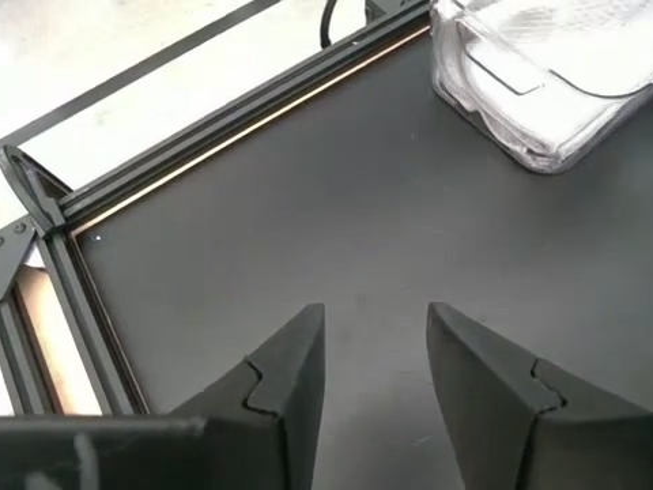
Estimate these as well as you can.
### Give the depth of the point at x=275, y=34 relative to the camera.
1521 mm or so.

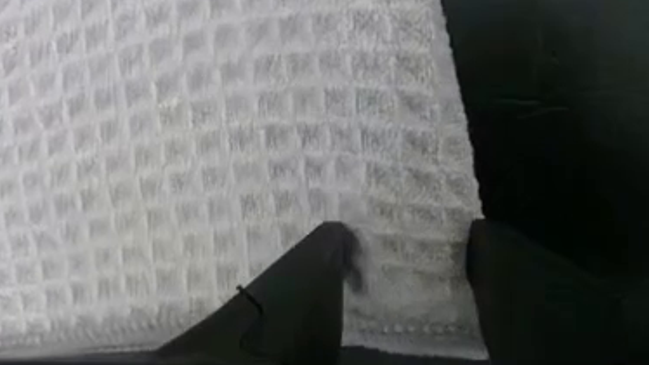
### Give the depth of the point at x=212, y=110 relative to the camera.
116 mm or so.

